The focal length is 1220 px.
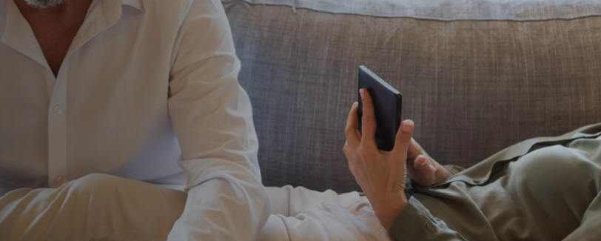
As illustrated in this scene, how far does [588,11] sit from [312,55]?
505 millimetres

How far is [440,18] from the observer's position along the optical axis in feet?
7.34

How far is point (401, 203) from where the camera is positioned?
1724 millimetres

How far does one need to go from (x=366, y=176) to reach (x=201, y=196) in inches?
9.6

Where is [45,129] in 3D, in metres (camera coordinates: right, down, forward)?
(-0.39, 0.01, 1.87)

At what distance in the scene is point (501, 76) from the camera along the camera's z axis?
2157 mm

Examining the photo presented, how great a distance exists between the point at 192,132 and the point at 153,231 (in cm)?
18

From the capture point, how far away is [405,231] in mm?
1702

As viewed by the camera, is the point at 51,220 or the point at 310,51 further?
the point at 310,51

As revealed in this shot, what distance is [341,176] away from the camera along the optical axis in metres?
2.17

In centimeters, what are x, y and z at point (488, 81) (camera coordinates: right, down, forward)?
(33, -7, 216)

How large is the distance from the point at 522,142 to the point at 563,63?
7.2 inches

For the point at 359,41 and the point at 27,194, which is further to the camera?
the point at 359,41

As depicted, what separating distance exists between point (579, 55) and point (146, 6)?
30.9 inches

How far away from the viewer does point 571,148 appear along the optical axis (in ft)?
6.25

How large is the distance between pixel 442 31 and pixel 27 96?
0.77 m

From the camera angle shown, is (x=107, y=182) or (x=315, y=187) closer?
(x=107, y=182)

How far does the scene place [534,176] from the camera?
6.05 feet

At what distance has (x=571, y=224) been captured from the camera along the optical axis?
70.7 inches

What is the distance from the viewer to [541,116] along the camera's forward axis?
2.14 meters

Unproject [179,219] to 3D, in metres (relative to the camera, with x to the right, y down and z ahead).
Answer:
(-0.16, 0.13, 1.62)
